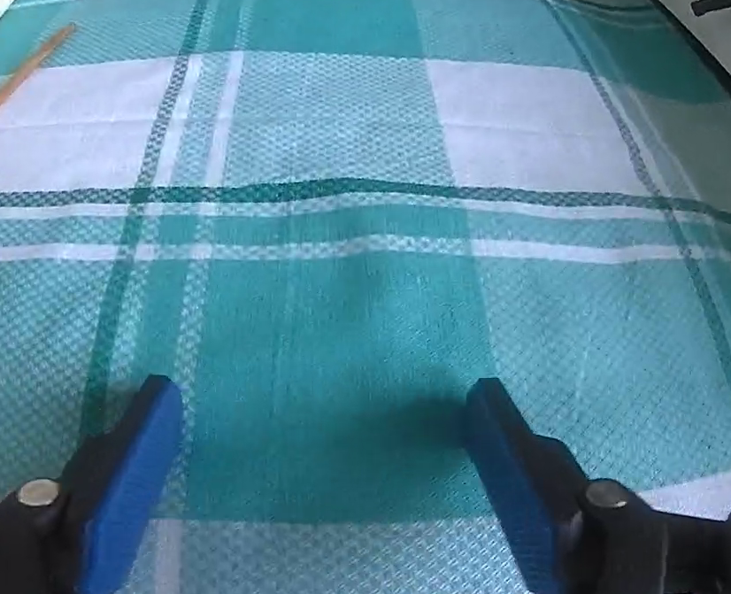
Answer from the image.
The scene depth at the point at x=663, y=328 is 15 cm.
The range from the camera to the point at x=719, y=166 is 20 cm.
The camera is separated from the point at x=248, y=177 by 16 cm.
Relative to the camera, the point at x=558, y=476 sits at a depth of 8 cm.
The z-distance from the camera to the point at x=644, y=88 is 22 cm.
Between the point at x=325, y=220 and the point at x=532, y=498, the nearer to the camera turns out to be the point at x=532, y=498.
The actual distance between the point at x=532, y=498 and the point at x=325, y=220 is close to 10 cm.
The actual distance between the point at x=719, y=166 and the point at x=558, y=476 is close to 19 cm.
